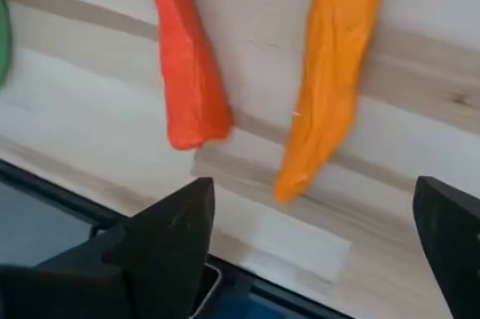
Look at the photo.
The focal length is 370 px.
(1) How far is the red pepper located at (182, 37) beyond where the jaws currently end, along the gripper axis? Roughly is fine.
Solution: ~11 centimetres
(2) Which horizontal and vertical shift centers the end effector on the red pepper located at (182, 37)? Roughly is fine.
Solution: 6 centimetres to the left, then 3 centimetres up
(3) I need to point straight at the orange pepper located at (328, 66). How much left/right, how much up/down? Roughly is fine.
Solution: 1 centimetre to the right, then 2 centimetres up
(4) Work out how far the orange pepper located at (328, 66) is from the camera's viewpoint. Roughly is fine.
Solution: ~17 centimetres
